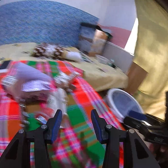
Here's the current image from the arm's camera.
Input: The point at 117,82 vs the point at 36,97, which is nearer the lens? Answer in a sentence.
Output: The point at 36,97 is closer to the camera.
Input: what is distance between the point at 36,97 and the point at 117,82
Answer in a sentence.
Output: I'd say 37.0 in.
Input: Range to the point at 22,81? Answer in a sentence.
Output: I'd estimate 6.0 in.
Input: Given the point at 93,150 and the point at 120,46, return the one farther from the camera. Tell me briefly.
Output: The point at 120,46, by depth.
Input: Using depth, how far is the point at 120,46 from the point at 93,150? Tell me briefly.
Output: Just about 56.4 in.
Input: How far away does the point at 120,49 sit from the point where this was shot? Tell me briefly.
Output: Around 44.1 in.
